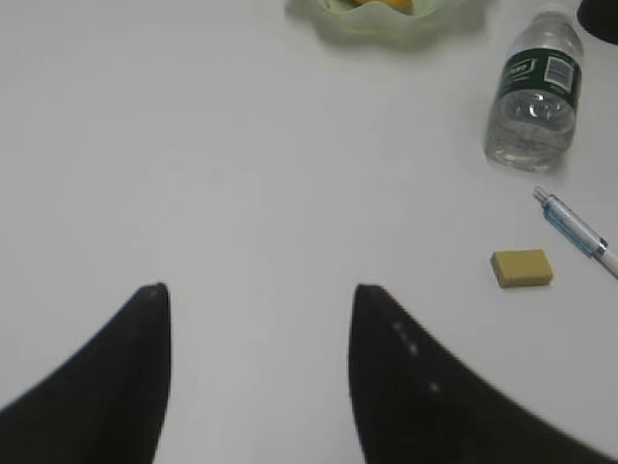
1. To bring the bottle at pixel (530, 128) within the gripper's grasp, should the gripper travel toward the camera image's right side?
(A) no
(B) yes
B
2. From the camera's view, which side of the gripper is the bottle at pixel (530, 128) not on, left or right?
(A) right
(B) left
B
